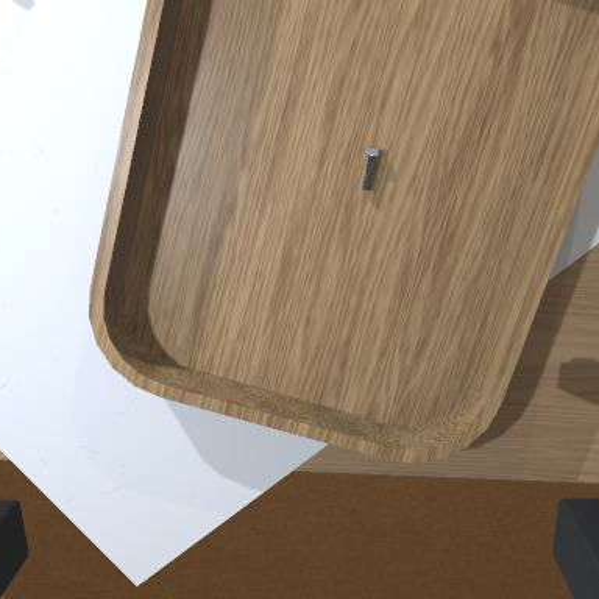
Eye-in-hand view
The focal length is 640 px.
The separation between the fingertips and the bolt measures 238 millimetres.
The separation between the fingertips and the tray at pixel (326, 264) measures 235 millimetres.
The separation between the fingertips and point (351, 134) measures 247 millimetres.
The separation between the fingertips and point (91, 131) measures 280 millimetres.
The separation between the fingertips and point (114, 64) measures 285 millimetres.
